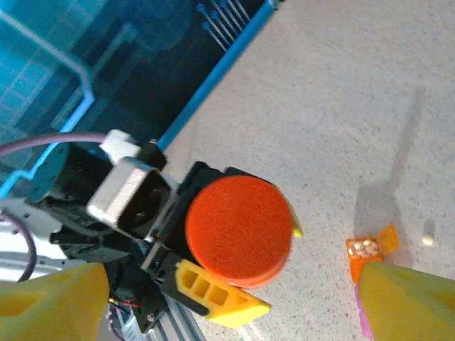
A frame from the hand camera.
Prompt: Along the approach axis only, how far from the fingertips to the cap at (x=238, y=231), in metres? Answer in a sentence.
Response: The approach-axis offset between the TCP and the cap at (x=238, y=231) is 0.036 m.

